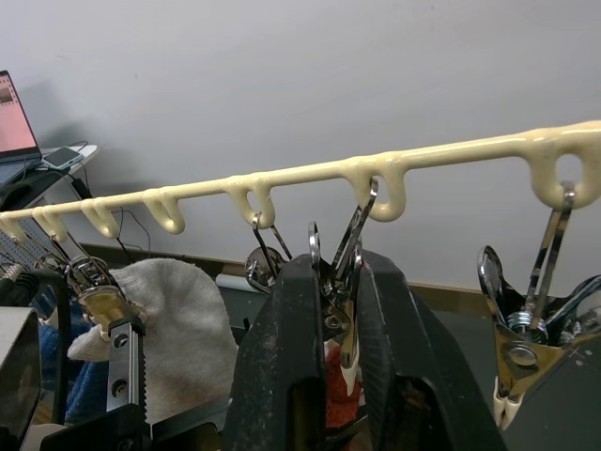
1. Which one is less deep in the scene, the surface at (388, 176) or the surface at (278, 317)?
surface at (278, 317)
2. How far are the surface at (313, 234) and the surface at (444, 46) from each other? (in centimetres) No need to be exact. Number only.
72
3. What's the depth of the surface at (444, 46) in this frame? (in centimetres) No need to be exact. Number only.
70
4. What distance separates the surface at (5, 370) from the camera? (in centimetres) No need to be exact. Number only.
9
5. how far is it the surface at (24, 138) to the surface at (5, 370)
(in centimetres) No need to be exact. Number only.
116
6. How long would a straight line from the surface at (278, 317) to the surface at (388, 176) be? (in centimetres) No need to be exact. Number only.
5
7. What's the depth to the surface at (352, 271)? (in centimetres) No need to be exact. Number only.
10
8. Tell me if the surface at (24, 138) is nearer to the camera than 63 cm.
no
